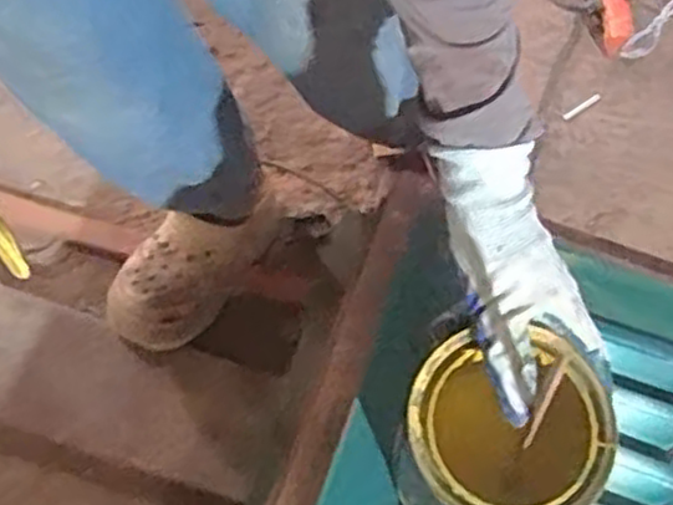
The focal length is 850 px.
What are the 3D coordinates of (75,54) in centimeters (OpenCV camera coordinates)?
(-20.1, -15.4, 66.8)

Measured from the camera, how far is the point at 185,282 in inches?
39.14

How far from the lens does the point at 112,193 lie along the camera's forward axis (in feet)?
3.83

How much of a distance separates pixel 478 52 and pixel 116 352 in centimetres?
69.0

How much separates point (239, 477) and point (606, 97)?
712 mm

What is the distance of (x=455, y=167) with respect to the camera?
46.1 centimetres

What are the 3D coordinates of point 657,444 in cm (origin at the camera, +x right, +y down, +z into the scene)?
(22.0, 13.1, 57.4)

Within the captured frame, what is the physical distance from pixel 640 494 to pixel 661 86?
800 mm

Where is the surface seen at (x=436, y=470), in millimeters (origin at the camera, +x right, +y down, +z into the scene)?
(53, 115, 452)

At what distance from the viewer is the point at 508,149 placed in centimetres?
44.9

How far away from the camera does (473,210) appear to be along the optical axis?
46.1cm

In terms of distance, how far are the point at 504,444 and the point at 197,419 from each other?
0.50 meters

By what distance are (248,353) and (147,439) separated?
5.65 inches

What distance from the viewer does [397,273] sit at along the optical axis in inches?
25.51

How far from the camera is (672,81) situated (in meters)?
1.20

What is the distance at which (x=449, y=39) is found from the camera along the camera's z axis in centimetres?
43.0

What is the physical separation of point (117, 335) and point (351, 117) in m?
0.38

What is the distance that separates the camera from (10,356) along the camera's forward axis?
38.19 inches
